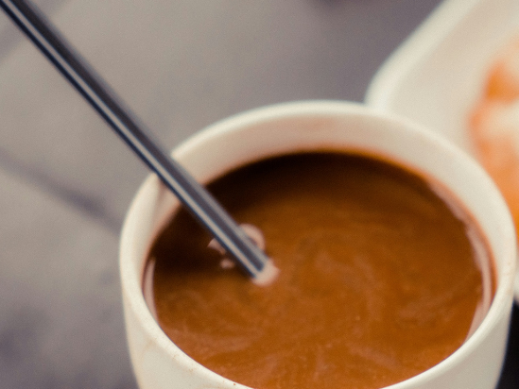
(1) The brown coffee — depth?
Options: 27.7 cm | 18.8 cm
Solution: 27.7 cm
